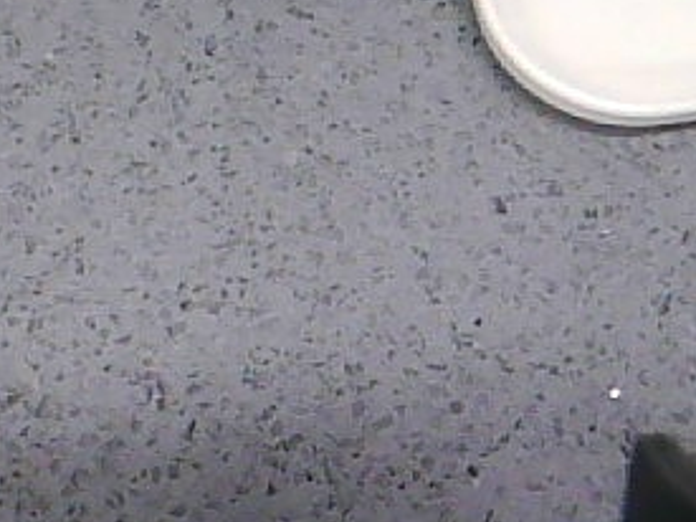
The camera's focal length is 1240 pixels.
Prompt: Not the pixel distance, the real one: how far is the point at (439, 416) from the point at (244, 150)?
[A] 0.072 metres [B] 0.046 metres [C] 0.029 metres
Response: A

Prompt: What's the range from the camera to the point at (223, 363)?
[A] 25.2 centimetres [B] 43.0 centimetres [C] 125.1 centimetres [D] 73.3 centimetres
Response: A

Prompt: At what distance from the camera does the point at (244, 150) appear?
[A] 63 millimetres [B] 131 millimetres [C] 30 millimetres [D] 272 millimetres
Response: D

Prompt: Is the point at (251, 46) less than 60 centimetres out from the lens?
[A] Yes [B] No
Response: A

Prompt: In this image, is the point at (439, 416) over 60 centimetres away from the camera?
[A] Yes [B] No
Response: B

